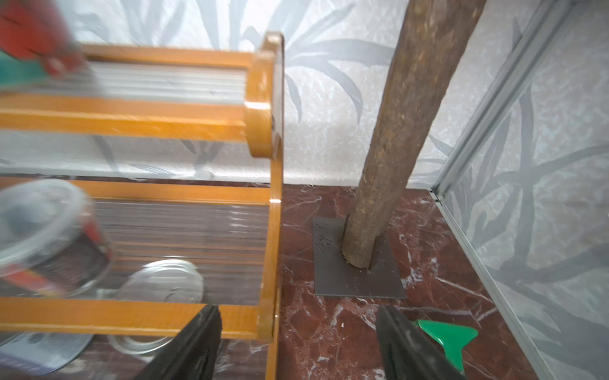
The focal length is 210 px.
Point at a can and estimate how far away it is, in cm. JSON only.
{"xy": [55, 252], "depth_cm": 14.1}
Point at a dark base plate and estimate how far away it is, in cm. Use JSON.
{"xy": [341, 280], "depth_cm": 34.8}
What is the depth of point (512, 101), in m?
0.39
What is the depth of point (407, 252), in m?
0.39
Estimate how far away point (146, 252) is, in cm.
20.6
